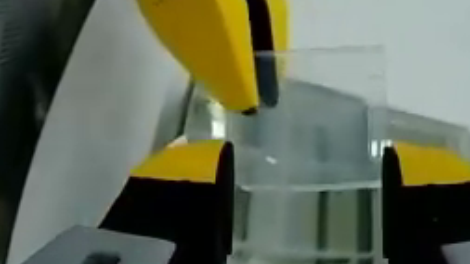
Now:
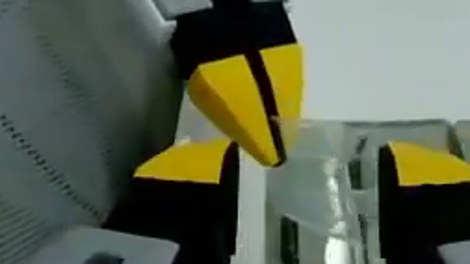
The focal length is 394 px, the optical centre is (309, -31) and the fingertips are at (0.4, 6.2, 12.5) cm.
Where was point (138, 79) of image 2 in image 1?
out of view
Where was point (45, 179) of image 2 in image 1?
out of view
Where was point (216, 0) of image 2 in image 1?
out of view
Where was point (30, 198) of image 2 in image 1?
out of view
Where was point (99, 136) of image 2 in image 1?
[2, 24]
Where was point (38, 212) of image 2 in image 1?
out of view
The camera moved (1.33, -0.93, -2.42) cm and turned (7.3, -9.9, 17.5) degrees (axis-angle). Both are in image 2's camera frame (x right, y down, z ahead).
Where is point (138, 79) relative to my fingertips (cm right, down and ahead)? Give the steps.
Match in image 1: out of view, so can't triangulate
Estimated depth ≈ 28.9 cm
Right of the camera ≈ -13.9 cm
Down from the camera ≈ 8.8 cm
From the fingertips = (right, down, depth) - fingertips = (-13.9, 8.8, 28.9) - (0.4, 6.2, 12.5) = (-14.3, 2.6, 16.4) cm
If I closed now, would that point be between the fingertips? no
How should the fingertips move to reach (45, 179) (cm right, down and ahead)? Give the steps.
Match in image 1: out of view, so can't triangulate
Estimated depth ≈ 17.3 cm
Right of the camera ≈ -16.0 cm
Down from the camera ≈ 12.7 cm
From the fingertips = (right, down, depth) - fingertips = (-16.0, 12.7, 17.3) - (0.4, 6.2, 12.5) = (-16.4, 6.5, 4.8) cm
If I closed now, would that point be between the fingertips? no
